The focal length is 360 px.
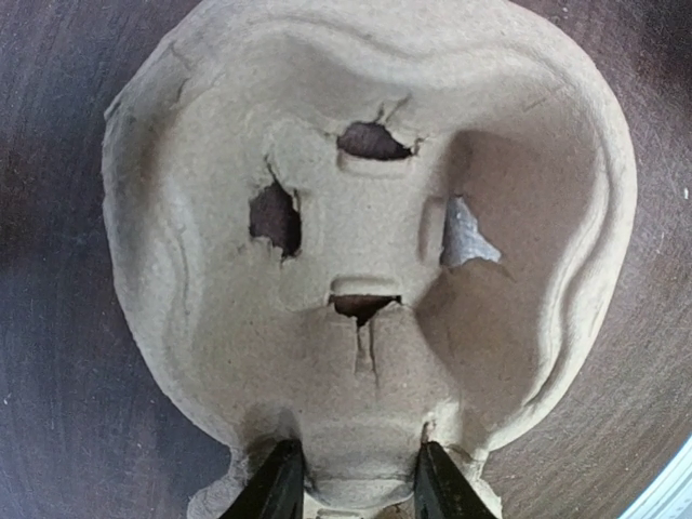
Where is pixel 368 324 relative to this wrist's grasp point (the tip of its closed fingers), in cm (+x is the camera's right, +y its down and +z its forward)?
(0.2, -3.7, 1.0)

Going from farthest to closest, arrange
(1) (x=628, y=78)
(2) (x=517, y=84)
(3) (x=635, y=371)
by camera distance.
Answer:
1. (3) (x=635, y=371)
2. (1) (x=628, y=78)
3. (2) (x=517, y=84)

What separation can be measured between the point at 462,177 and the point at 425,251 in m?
0.024

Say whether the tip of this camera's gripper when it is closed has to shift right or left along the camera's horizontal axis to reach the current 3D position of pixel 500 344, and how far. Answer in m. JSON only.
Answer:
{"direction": "right", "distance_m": 0.034}

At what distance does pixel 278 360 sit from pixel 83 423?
12.3 centimetres

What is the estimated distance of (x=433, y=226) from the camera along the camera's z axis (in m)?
0.101

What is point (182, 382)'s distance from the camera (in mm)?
70

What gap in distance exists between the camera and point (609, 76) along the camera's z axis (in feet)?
0.314

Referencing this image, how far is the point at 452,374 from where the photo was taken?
9.1 cm

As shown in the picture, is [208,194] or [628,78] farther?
[628,78]

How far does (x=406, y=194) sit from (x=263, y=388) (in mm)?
63

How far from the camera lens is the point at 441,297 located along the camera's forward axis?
104mm

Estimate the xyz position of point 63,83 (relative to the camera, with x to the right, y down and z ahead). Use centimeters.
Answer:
(-10.0, -6.4, 8.5)

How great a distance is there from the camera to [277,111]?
7.3 cm

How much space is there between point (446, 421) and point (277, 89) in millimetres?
86

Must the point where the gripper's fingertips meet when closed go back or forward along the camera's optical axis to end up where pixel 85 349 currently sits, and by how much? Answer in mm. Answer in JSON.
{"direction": "forward", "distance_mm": 22}

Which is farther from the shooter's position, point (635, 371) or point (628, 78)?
point (635, 371)

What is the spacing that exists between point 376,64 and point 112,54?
0.095 m

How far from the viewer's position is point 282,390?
0.274ft

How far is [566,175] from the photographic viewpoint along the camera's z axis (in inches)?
2.47

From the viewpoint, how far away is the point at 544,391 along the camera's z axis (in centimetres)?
7.4

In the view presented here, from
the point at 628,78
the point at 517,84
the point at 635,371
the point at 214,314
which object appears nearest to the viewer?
the point at 517,84

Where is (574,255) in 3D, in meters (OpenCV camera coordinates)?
(0.044, -0.003, 0.064)

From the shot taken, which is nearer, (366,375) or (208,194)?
(208,194)

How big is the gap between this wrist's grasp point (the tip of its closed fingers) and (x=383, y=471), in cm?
1.4

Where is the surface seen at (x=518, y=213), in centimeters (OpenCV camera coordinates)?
(3.7, -1.3, 7.7)

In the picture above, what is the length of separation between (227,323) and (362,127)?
0.206 feet
